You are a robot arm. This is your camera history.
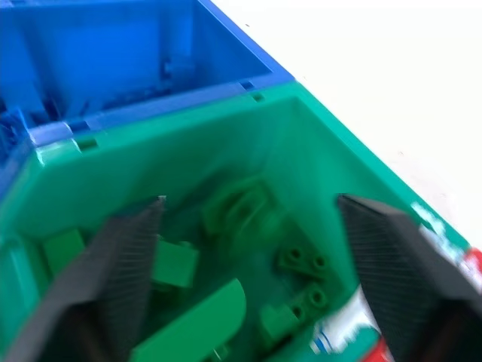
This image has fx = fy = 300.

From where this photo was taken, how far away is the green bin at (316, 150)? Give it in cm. 18.4 centimetres
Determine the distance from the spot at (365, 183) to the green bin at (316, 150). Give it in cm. 3.6 centimetres
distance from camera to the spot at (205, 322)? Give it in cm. 13.6 centimetres
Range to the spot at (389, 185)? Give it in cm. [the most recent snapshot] 15.1 centimetres
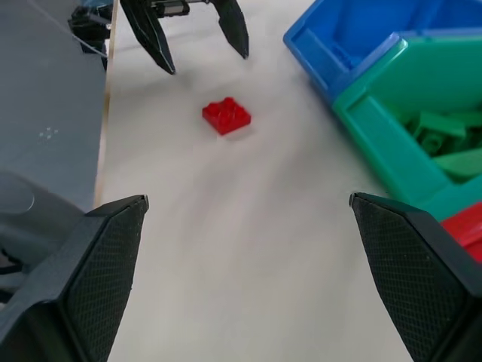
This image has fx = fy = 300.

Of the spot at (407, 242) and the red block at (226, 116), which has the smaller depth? the spot at (407, 242)
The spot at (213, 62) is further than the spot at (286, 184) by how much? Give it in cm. 11.9 centimetres
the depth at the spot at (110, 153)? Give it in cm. 24.6 centimetres
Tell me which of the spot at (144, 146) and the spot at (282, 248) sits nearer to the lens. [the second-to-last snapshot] the spot at (144, 146)
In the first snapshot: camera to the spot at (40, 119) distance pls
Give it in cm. 20.1 centimetres
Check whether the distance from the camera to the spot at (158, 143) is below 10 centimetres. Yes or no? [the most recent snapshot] no
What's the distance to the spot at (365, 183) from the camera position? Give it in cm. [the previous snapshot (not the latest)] 16.2 centimetres
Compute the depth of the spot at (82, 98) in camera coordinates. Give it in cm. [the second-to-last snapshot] 23.2 centimetres
